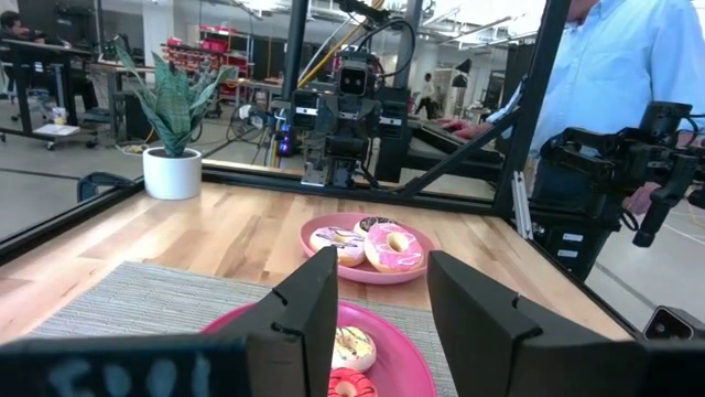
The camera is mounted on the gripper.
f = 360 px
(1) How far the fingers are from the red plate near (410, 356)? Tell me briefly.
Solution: The distance from the fingertips to the red plate near (410, 356) is 22.0 cm.
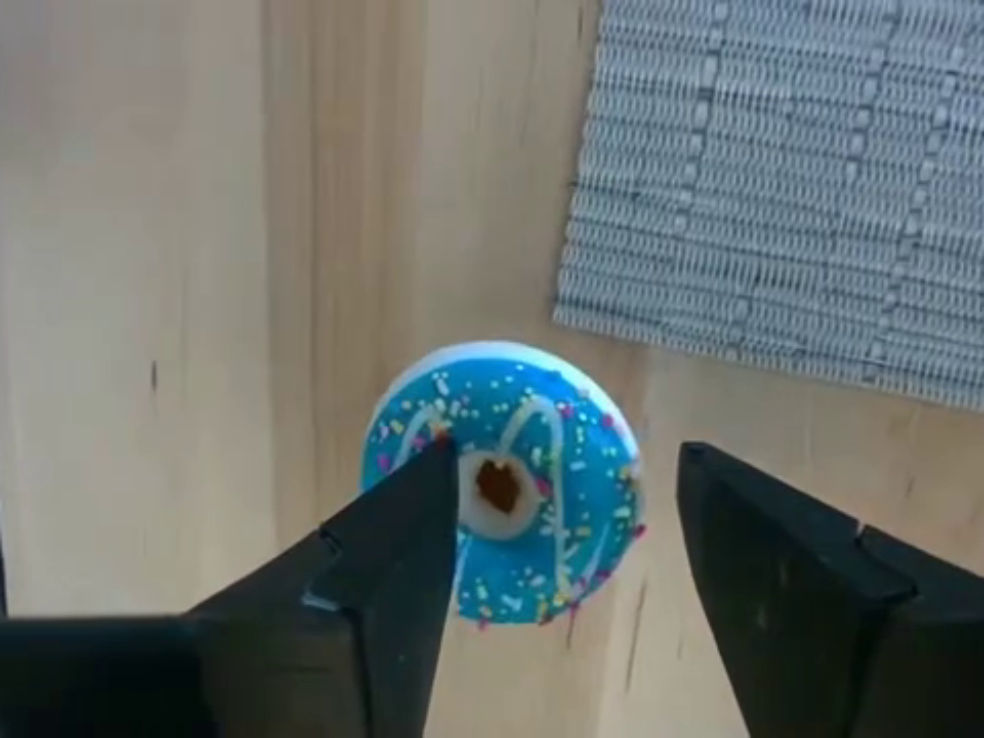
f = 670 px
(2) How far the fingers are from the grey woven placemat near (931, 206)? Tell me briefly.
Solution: The distance from the fingertips to the grey woven placemat near (931, 206) is 7.1 cm.
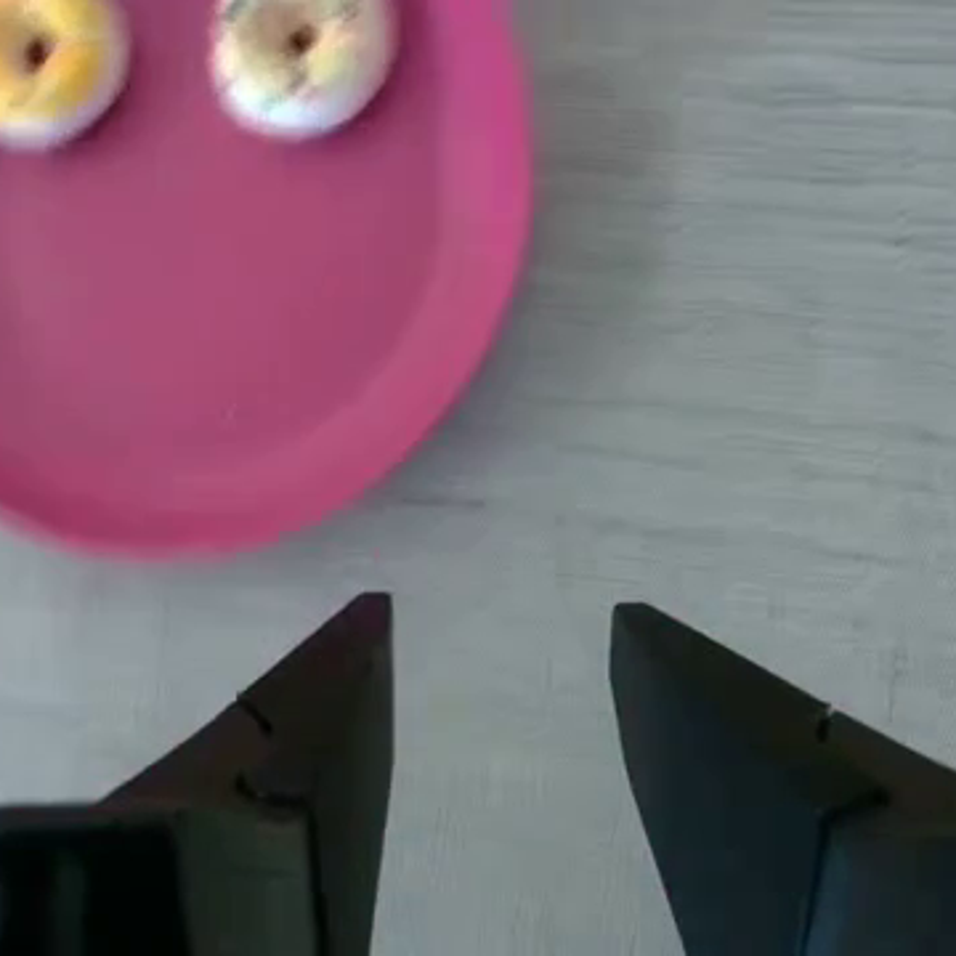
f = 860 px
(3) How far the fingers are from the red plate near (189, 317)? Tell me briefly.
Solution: The distance from the fingertips to the red plate near (189, 317) is 17.8 cm.
